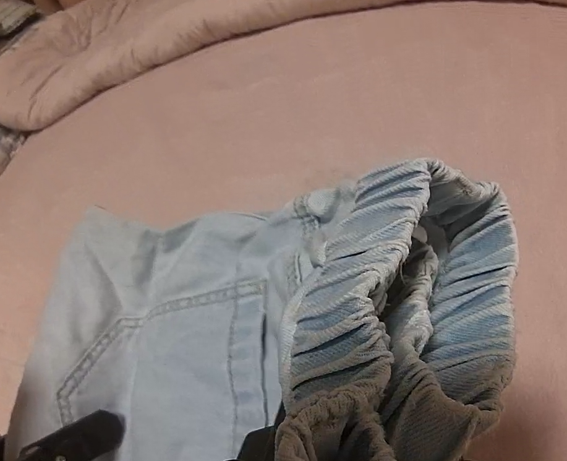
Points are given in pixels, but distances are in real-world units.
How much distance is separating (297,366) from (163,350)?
0.338ft

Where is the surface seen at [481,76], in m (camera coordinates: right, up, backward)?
(0.150, 0.132, -0.262)

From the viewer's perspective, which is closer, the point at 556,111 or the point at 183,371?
the point at 183,371

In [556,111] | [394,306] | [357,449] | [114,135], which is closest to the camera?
[357,449]

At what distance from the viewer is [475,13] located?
35.7 centimetres

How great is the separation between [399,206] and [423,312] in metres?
0.029

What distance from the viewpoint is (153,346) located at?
170mm

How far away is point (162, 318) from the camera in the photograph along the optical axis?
0.177 m

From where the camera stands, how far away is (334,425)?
0.072m

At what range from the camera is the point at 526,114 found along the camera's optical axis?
8.51 inches

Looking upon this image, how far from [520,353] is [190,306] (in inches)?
5.70

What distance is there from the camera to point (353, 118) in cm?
26.8

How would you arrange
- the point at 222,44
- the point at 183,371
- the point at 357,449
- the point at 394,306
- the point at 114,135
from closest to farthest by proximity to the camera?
the point at 357,449 → the point at 394,306 → the point at 183,371 → the point at 114,135 → the point at 222,44

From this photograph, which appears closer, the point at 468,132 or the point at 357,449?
the point at 357,449

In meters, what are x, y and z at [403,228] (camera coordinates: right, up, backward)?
(0.031, 0.001, -0.097)

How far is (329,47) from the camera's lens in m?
0.380

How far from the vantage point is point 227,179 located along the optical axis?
0.882 ft

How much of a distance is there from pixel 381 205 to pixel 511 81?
0.233m

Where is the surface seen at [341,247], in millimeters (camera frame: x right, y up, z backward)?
(15, -5, -100)

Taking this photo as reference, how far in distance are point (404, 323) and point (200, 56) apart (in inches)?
21.12

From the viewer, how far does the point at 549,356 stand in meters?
0.117

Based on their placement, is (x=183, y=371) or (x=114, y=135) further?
(x=114, y=135)

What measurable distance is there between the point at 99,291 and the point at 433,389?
181 mm
